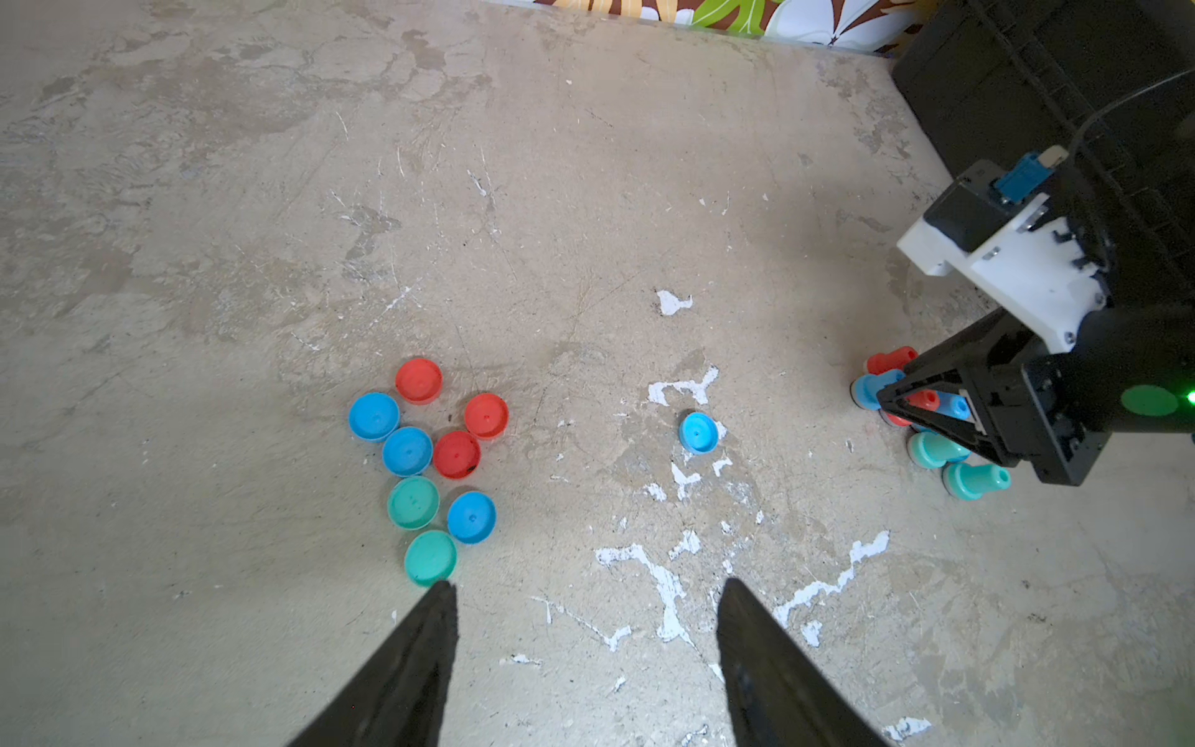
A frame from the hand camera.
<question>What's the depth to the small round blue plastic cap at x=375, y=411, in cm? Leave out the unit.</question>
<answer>24</answer>
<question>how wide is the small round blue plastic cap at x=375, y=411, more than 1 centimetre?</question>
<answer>yes</answer>
